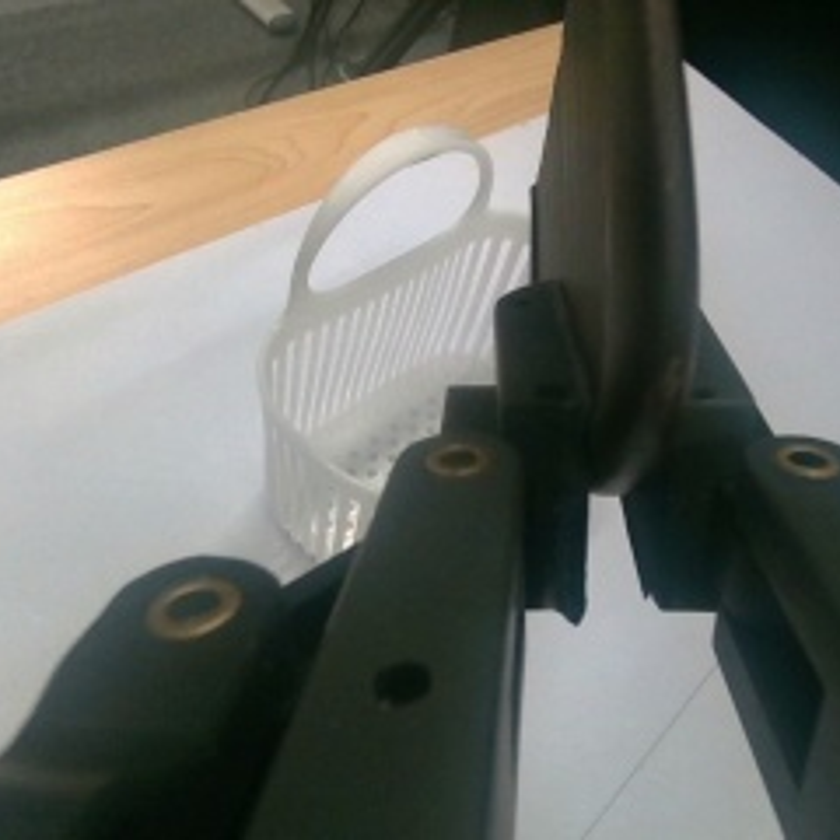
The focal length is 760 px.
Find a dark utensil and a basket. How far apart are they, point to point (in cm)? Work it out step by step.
Dark utensil: pixel (621, 246), depth ≈ 7.5 cm
Basket: pixel (376, 369), depth ≈ 31.3 cm
Offset in the image plane ≈ 7.4 cm
Depth offset = 31.3 - 7.5 = 23.8 cm
Distance = sqrt(offset in the image plane^2 + depth offset^2) = sqrt(7.4^2 + 23.8^2) = 24.9 cm
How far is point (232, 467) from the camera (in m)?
0.302
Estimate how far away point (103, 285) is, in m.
0.331
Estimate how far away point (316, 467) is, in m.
0.224
